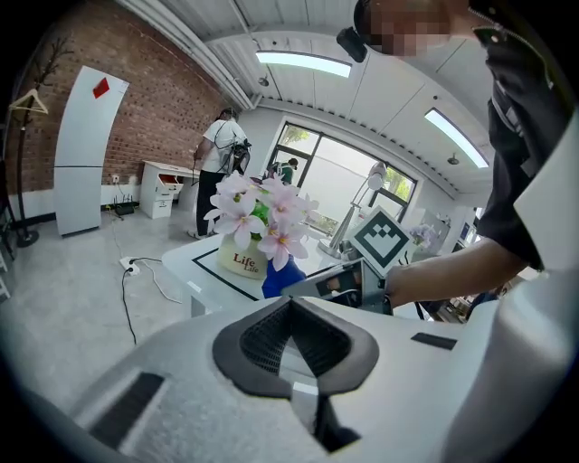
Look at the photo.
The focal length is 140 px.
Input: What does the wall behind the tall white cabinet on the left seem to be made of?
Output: It seems to be made of reddish-brown bricks.
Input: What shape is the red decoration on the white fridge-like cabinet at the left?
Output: A diamond
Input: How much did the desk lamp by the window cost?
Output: The photo doesn't show what the lamp cost, so I can't tell.
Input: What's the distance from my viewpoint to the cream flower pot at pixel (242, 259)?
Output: 0.24 metres
